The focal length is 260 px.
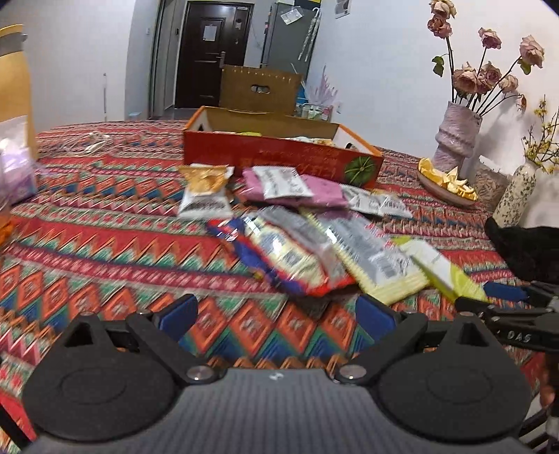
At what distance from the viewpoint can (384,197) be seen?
0.393 metres

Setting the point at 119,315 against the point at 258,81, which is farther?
the point at 258,81

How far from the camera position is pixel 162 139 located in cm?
49.9

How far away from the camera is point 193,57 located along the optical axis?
3.634 meters

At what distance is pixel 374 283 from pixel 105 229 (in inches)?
11.32

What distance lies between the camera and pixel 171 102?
4000mm

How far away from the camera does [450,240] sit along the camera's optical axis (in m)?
0.356

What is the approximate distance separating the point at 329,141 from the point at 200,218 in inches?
15.17

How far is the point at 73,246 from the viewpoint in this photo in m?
0.212

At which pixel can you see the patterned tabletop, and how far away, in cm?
[105, 251], 21.8 cm

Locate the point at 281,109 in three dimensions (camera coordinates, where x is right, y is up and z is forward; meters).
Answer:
(0.020, 0.606, 1.184)

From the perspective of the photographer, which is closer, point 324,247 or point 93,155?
point 324,247

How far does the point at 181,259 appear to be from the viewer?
233 millimetres

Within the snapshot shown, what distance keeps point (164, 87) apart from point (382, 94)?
360.3 cm

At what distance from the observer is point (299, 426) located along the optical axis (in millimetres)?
42

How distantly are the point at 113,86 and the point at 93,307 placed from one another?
284.4cm

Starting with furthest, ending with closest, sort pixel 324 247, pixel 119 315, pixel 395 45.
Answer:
pixel 395 45 > pixel 324 247 > pixel 119 315

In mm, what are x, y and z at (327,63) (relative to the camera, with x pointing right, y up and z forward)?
(470, 1589, 2057)
